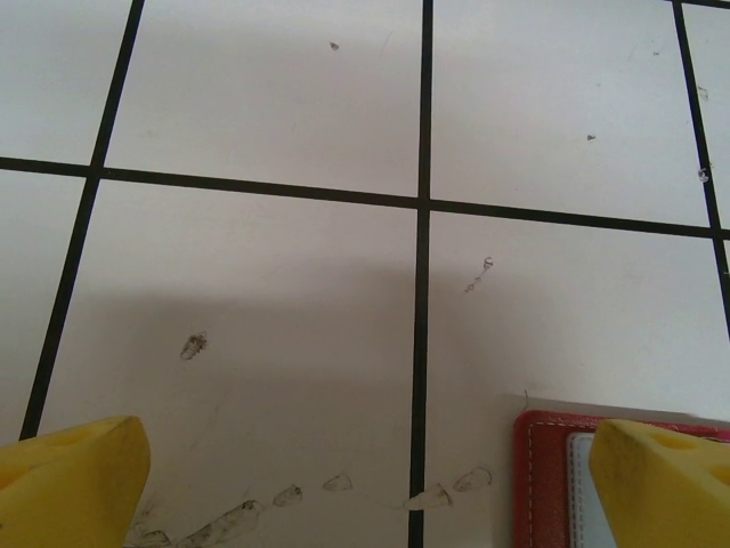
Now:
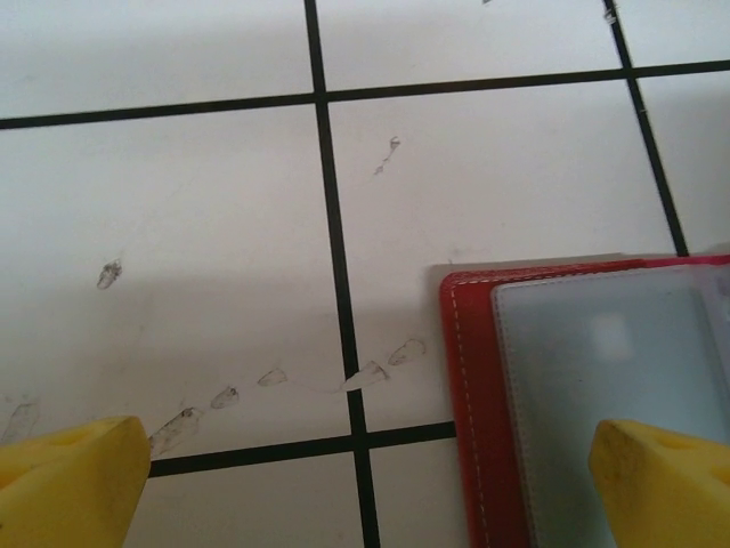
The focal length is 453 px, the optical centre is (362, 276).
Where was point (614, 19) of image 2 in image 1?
[707, 178]
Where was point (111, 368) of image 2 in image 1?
[180, 443]
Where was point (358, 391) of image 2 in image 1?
[421, 512]
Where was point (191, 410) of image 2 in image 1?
[252, 503]
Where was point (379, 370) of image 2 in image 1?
[443, 494]
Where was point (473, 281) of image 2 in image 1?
[551, 422]
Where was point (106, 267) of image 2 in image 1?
[192, 338]
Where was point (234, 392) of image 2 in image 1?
[298, 491]
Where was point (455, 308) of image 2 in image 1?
[530, 448]
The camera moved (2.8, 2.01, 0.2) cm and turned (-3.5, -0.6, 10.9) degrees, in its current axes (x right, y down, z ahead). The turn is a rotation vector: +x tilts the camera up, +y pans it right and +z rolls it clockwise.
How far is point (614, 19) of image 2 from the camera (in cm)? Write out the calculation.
Same point in image 1: (707, 178)
Lens distortion: small
Without the rotation = (707, 178) rotated by (3.5, 0.6, -10.9) degrees = (693, 82)
Shift in x = 693 - 614 = 79 px
Pixels from centre = 693 - 362 = 331 px
Depth = (focal length * move right - pixels from centre * move ahead) / shift = (453 * 2.8 - 331 * 0.2) / 79 = (1268.4 - 66.2) / 79 = 1202.2 / 79 = 15.2 cm
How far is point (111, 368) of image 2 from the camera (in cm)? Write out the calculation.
Same point in image 1: (180, 443)
Lens distortion: small
Without the rotation = (180, 443) rotated by (3.5, 0.6, -10.9) degrees = (221, 442)
Shift in x = 221 - 111 = 110 px
Pixels from centre = 221 - 362 = -141 px
Depth = (focal length * move right - pixels from centre * move ahead) / shift = (453 * 2.8 - (-141) * 0.2) / 110 = (1268.4 - (-28.2)) / 110 = 1296.6 / 110 = 11.8 cm
